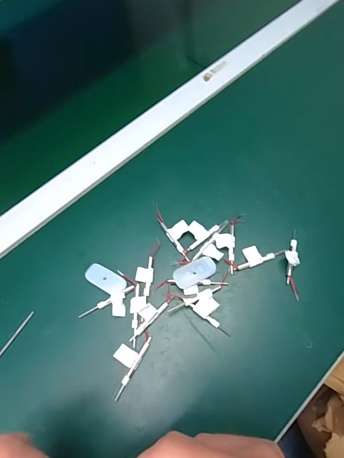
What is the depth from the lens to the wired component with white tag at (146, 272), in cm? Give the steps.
Opposite edges: (158, 239), (146, 297)
Actual size across the line of sight ~ 5.9 cm
Size in pixels = sqrt((158 - 146)**2 + (297 - 239)**2) = 59 px
Focal length ~ 300 px
Distance from the camera = focal length * actual size / size in pixels = 300 * 5.9 / 59 = 30.0 cm
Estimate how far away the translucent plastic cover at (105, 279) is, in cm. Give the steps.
Opposite edges: (87, 268), (124, 291)
Actual size across the line of sight ~ 4.2 cm
Size in pixels = sqrt((124 - 87)**2 + (291 - 268)**2) = 44 px
Distance from the camera = focal length * actual size / size in pixels = 300 * 4.2 / 44 = 28.6 cm
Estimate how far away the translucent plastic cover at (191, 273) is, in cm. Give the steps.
Opposite edges: (175, 283), (215, 263)
Actual size across the line of sight ~ 4.4 cm
Size in pixels = sqrt((215 - 175)**2 + (283 - 263)**2) = 45 px
Distance from the camera = focal length * actual size / size in pixels = 300 * 4.4 / 45 = 29.3 cm
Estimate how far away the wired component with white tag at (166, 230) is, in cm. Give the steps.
Opposite edges: (154, 204), (186, 263)
Actual size across the line of sight ~ 7.1 cm
Size in pixels = sqrt((186 - 154)**2 + (263 - 204)**2) = 67 px
Distance from the camera = focal length * actual size / size in pixels = 300 * 7.1 / 67 = 31.8 cm
